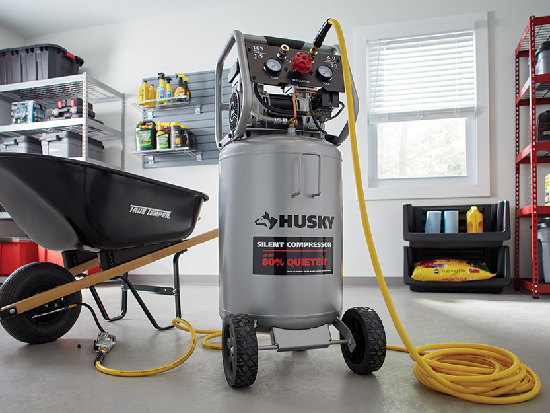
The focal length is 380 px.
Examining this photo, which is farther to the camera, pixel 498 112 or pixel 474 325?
pixel 498 112

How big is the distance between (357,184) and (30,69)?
4.14 meters

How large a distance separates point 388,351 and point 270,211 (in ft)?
2.41

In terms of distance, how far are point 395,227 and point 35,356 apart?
113 inches

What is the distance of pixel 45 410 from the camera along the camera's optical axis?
95 cm

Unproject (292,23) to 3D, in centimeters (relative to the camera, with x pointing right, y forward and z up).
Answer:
(17, 377, 180)

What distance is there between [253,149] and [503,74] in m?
3.12

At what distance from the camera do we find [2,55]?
4.00 m

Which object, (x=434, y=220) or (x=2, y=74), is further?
(x=2, y=74)

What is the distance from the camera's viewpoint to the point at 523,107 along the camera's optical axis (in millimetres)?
3286

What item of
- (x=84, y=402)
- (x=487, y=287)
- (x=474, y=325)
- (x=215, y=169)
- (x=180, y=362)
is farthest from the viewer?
(x=215, y=169)

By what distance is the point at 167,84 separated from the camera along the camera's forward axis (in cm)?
389

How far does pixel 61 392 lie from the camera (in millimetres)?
1069

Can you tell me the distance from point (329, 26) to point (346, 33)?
2.76 metres

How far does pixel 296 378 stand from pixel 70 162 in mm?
1051

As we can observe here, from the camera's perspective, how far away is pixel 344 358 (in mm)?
1285

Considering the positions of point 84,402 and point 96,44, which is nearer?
point 84,402

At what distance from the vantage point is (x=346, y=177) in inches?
141

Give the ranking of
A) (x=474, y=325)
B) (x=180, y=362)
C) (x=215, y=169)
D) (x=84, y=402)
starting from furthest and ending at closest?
1. (x=215, y=169)
2. (x=474, y=325)
3. (x=180, y=362)
4. (x=84, y=402)

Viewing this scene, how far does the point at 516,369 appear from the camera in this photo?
1.06m

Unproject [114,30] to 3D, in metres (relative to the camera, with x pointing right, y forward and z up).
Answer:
(-1.79, 4.28, 1.96)

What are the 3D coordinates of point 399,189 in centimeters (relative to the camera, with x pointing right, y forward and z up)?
(113, 345, 16)

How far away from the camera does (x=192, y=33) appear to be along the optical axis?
4.04m
